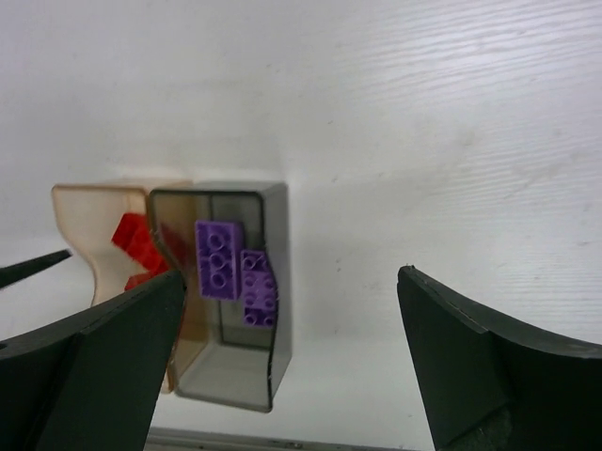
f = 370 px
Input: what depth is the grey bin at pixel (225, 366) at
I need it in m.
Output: Approx. 0.313 meters.
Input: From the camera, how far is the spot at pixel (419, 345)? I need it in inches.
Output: Approx. 4.8 inches.
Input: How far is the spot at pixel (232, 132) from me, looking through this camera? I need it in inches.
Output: Approx. 11.1 inches.
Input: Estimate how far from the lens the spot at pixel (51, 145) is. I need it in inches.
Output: Approx. 12.9 inches.
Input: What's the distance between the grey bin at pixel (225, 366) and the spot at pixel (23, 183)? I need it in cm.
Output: Approx. 25.6 centimeters.
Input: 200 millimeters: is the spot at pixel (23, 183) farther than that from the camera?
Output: Yes.
